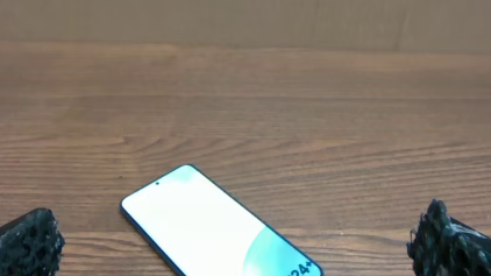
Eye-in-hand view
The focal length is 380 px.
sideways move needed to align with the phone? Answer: 6 mm left
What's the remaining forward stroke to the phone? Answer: 118 mm
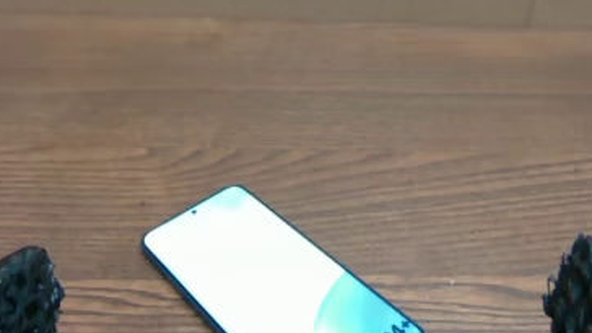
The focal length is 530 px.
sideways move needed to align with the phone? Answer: 6 mm left
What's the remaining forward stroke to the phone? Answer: 118 mm
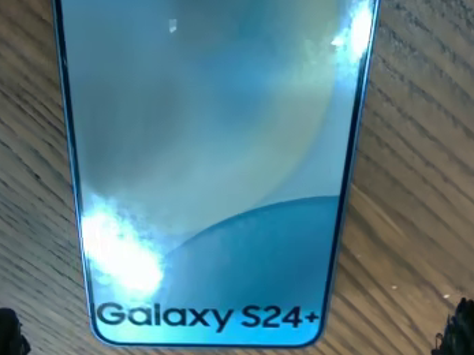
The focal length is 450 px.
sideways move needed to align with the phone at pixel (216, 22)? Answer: 5 mm left
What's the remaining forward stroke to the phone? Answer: 39 mm
